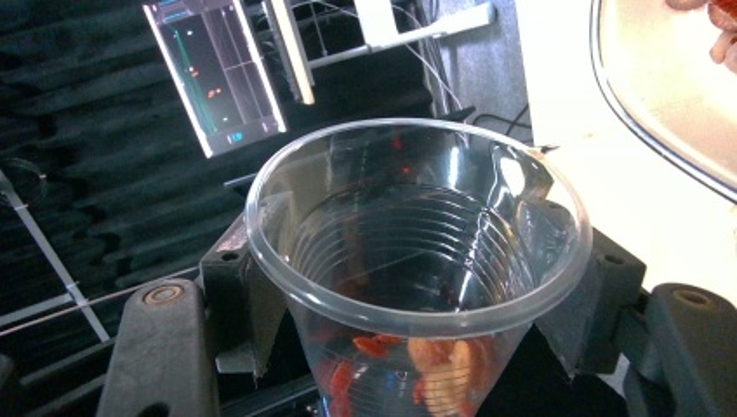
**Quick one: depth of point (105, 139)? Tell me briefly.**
It's about 1.85 m away.

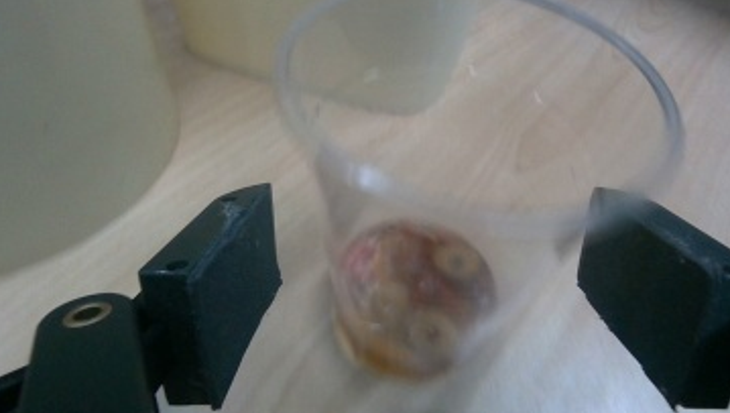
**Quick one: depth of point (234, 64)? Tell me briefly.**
It's about 0.25 m away.

